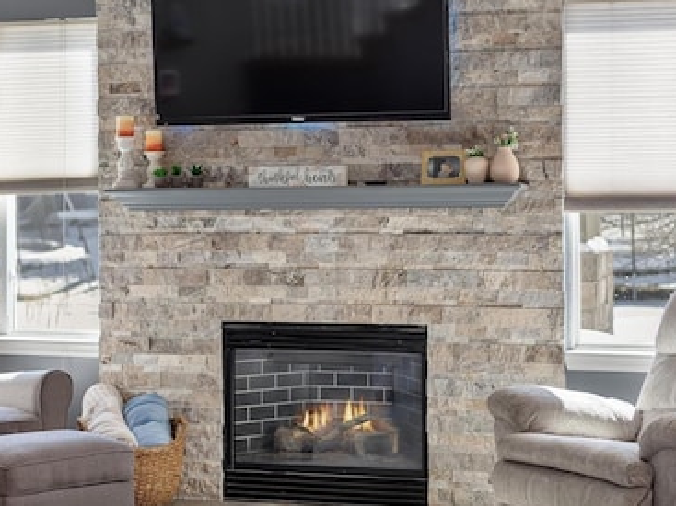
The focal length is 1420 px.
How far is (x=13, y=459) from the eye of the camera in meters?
4.84

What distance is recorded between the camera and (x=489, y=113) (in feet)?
19.3

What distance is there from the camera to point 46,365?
261 inches

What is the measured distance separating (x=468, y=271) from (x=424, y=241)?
0.22m

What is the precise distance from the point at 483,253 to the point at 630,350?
0.74 m

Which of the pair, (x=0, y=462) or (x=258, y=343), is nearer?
(x=0, y=462)

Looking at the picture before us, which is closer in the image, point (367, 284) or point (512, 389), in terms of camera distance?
point (512, 389)

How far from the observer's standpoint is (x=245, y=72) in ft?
19.8

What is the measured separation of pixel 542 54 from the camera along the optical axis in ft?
19.0

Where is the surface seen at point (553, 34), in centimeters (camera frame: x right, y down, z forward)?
(87, -88, 579)

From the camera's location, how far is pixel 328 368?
6.13 meters

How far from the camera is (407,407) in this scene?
6022 mm

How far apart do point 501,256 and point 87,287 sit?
2029 millimetres

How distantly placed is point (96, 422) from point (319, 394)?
3.15 ft

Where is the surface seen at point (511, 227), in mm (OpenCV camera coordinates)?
(706, -105, 5827)

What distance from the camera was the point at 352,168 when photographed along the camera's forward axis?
6.03 metres

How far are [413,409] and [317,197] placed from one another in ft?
3.22

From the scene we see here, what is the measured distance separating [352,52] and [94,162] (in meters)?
1.40

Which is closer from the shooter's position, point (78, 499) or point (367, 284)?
point (78, 499)

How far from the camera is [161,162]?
6.22 metres

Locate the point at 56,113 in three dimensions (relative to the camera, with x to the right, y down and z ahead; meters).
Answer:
(-1.30, -0.65, 6.59)
